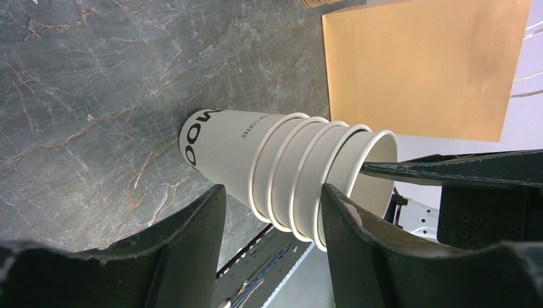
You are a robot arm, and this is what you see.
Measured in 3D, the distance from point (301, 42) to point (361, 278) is 0.403 metres.
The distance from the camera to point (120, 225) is 0.227 metres.
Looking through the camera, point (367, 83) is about 0.476 metres away.
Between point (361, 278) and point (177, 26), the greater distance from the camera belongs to point (177, 26).
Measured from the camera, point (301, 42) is 0.424 metres away.
